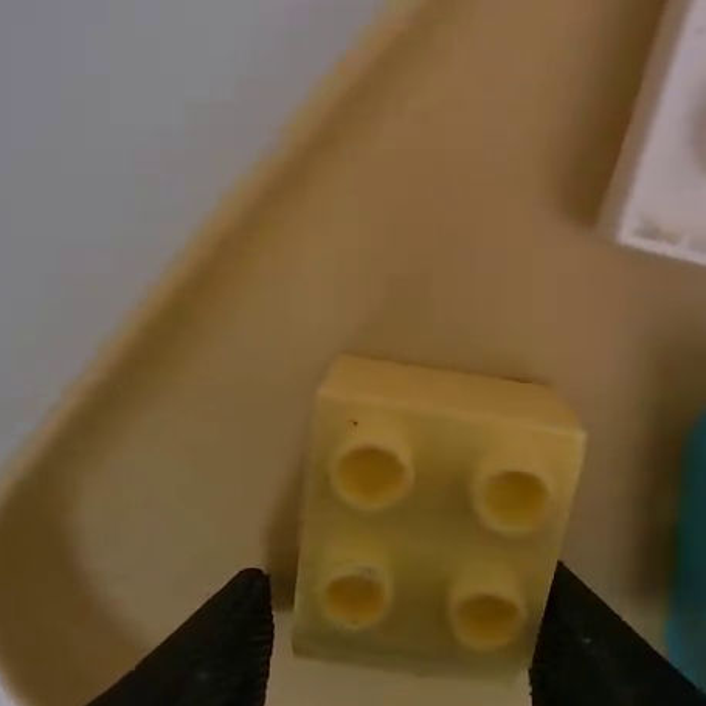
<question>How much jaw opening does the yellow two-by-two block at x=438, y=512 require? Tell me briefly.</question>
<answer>Approximately 1.3 inches.</answer>
